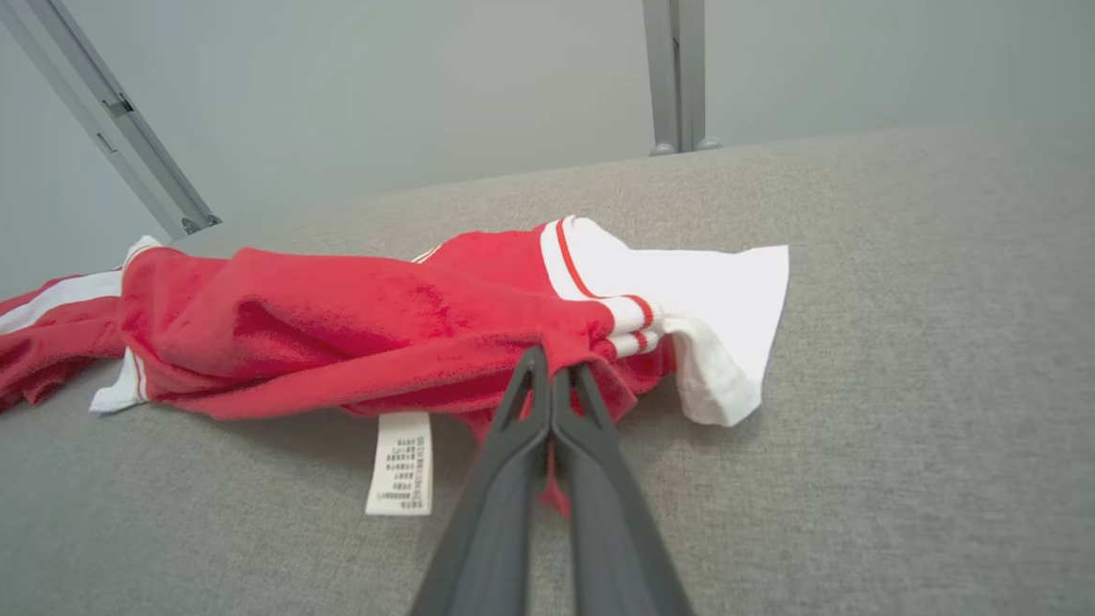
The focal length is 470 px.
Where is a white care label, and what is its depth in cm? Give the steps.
Position in the image: (397, 498)
Edge pixels: (398, 515), (400, 413)
Span in pixels = √((400 − 398)² + (515 − 413)²) = 102 px
Actual span ≈ 3.0 cm
Depth = focal length × actual span / span in pixels = 470 × 3.0 / 102 = 13.8 cm
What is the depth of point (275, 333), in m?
0.177
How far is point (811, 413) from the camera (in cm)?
16.9
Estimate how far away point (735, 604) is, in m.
0.134
